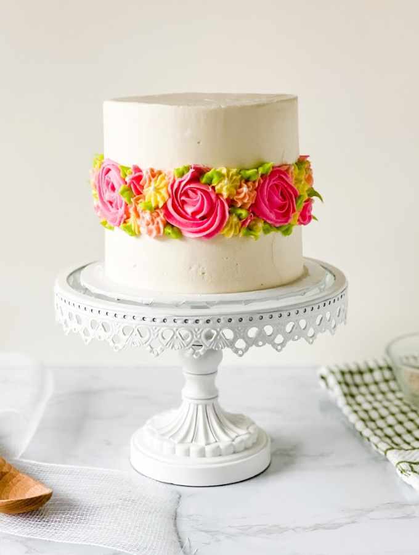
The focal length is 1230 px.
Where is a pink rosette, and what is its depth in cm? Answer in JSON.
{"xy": [111, 193], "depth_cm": 106.8}
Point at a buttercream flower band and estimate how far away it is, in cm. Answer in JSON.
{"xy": [203, 200], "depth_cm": 102.1}
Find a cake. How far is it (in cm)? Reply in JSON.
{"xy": [203, 193], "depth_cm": 102.2}
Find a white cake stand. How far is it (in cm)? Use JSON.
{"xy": [200, 353], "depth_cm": 103.8}
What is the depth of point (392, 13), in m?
1.31
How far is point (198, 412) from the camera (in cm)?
114.2
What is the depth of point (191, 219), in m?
1.03
